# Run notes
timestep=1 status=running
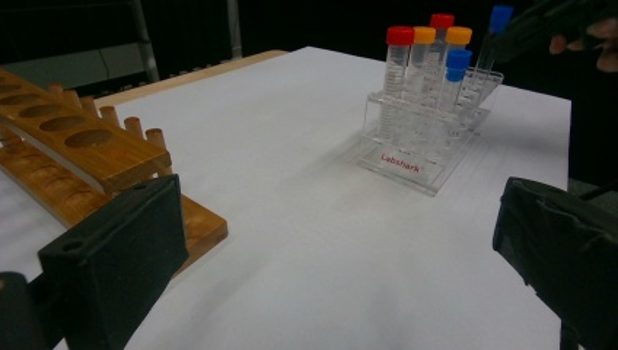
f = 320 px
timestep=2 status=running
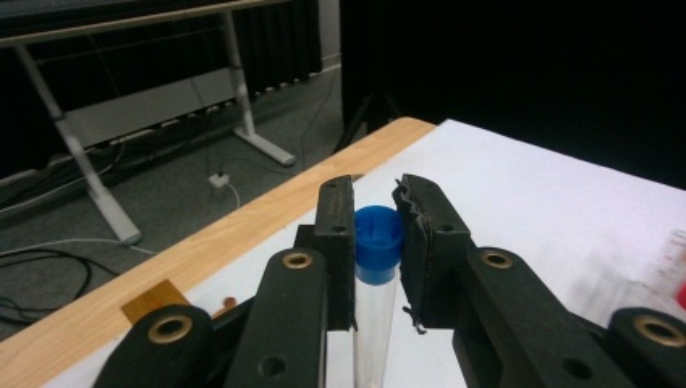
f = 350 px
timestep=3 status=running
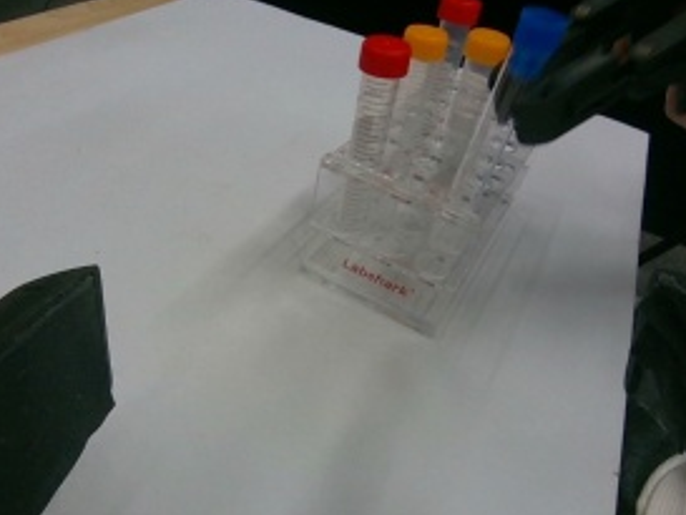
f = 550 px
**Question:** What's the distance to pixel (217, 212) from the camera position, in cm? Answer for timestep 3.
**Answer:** 32.8

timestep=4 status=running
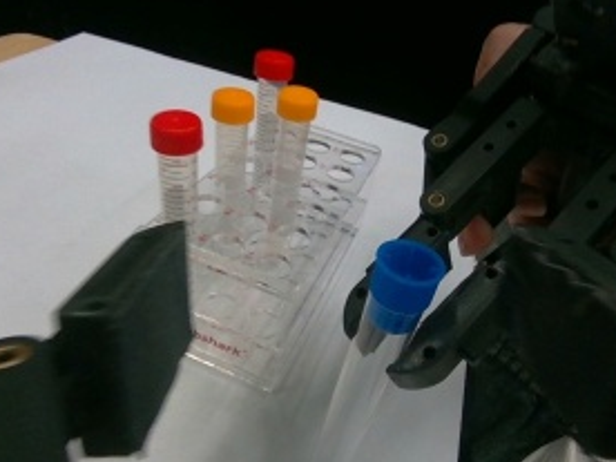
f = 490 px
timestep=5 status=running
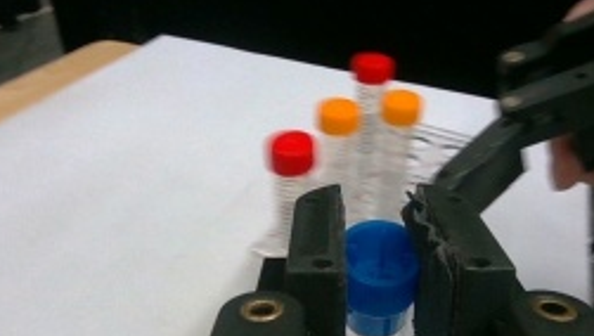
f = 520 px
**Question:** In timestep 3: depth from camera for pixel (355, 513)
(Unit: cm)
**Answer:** 20.5

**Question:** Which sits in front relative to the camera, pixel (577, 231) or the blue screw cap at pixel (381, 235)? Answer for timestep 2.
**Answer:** blue screw cap at pixel (381, 235)

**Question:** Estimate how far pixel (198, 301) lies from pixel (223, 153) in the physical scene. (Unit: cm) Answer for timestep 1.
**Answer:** 17.1

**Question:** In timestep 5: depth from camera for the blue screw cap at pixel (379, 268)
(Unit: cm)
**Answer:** 9.0

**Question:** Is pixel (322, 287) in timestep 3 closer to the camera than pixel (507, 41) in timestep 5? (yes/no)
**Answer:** Yes

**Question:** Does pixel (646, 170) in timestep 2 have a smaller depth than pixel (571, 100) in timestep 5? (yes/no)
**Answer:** No

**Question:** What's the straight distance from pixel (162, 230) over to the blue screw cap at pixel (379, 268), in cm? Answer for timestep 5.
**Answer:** 29.1

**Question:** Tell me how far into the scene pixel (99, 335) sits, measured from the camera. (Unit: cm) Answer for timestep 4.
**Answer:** 6.8

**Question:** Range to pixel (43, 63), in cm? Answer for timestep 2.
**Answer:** 128.5

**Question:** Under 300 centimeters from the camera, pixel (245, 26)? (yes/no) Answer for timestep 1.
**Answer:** Yes

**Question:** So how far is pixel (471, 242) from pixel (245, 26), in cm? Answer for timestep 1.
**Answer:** 153.7

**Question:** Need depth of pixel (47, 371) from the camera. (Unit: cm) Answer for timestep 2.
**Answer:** 31.4

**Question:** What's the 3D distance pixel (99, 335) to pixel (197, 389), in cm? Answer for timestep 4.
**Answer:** 18.8

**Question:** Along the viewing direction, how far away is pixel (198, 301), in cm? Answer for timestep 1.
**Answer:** 18.8

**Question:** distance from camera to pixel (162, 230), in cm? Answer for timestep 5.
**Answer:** 36.0

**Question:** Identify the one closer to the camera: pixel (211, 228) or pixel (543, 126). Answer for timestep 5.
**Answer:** pixel (543, 126)

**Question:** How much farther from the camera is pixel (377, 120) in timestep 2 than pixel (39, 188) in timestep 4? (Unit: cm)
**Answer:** 131.3

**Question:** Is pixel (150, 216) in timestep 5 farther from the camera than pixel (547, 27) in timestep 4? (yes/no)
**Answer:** Yes

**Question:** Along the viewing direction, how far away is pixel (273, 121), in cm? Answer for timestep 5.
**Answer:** 49.0

